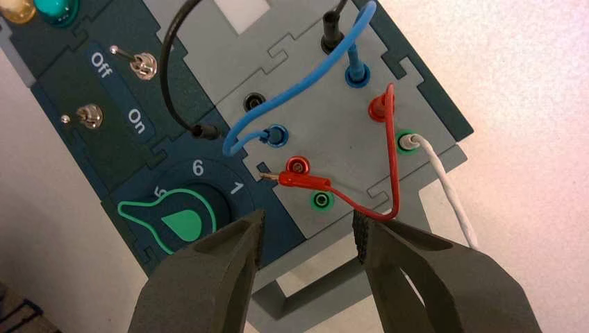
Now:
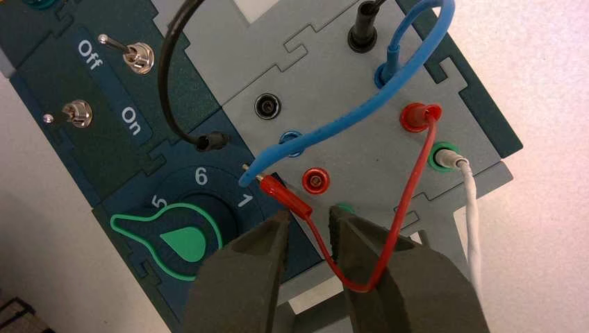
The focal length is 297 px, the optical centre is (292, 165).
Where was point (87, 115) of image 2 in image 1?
[98, 117]
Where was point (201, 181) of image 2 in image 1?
[198, 172]
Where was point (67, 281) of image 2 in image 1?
[73, 281]
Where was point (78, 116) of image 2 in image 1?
[90, 118]
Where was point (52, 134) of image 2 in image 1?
[66, 135]
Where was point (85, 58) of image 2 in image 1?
[97, 68]
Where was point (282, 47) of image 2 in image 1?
[266, 53]
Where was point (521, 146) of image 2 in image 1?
[472, 131]
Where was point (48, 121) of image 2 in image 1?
[65, 121]
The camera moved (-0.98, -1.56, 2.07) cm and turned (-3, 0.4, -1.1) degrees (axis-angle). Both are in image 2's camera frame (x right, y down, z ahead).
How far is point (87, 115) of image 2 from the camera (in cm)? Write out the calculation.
In image 1: (98, 117)
Lens distortion: small
With the camera's turn undone = (98, 117) rotated by (3, -0.4, 1.1) degrees = (94, 97)
Shift in y = 97 − 115 = -18 px
Pixels from centre = 97 − 165 = -68 px
Depth = (focal length × move down − pixels from centre × move ahead) / shift = (297 × (-1.56) − (-68) × 2.07) / (-18) = (-463.32 − (-140.76)) / (-18) = -322.56 / (-18) = 17.9 cm
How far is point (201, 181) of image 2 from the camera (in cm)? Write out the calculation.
In image 1: (198, 172)
Lens distortion: small
With the camera's turn undone = (198, 172) rotated by (3, -0.4, 1.1) degrees = (196, 155)
Shift in y = 155 − 181 = -26 px
Pixels from centre = 155 − 165 = -10 px
Depth = (focal length × move down − pixels from centre × move ahead) / shift = (297 × (-1.56) − (-10) × 2.07) / (-26) = (-463.32 − (-20.7)) / (-26) = -442.62 / (-26) = 17.0 cm
